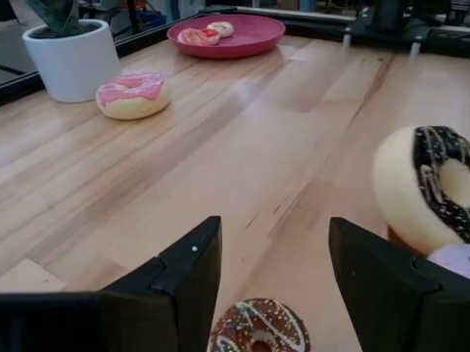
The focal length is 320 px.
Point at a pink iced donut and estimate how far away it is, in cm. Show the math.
Location: (133, 96)
Edges: (96, 95), (169, 95)
Size in the image = 169 - 96 = 73 px
Physical size ≈ 7.8 cm
Distance = focal length × physical size / size in the image = 320 × 7.8 / 73 = 34.2 cm
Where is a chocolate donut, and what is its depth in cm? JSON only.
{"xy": [259, 321], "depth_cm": 15.2}
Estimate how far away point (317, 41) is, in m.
0.55
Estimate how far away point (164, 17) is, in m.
3.26
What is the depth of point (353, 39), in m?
0.53
